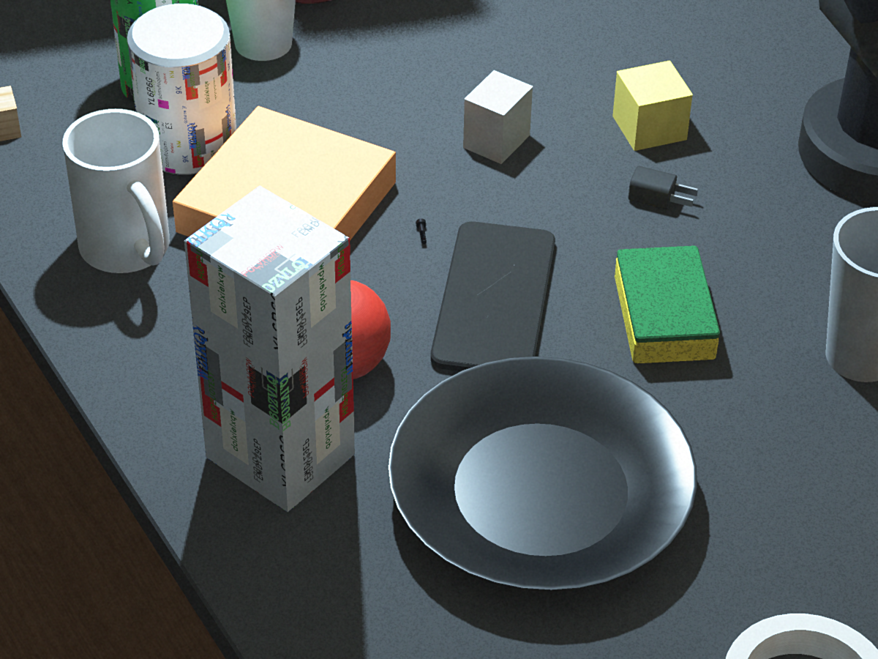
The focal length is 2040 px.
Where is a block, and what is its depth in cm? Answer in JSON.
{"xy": [497, 116], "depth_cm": 152.6}
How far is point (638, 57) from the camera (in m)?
1.651
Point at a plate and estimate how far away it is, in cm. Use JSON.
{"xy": [543, 473], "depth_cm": 133.0}
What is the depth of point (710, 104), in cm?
161.0
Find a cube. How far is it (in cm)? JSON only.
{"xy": [652, 105], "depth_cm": 154.2}
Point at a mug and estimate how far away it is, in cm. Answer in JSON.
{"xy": [117, 195], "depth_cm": 141.3}
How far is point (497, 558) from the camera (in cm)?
127.3
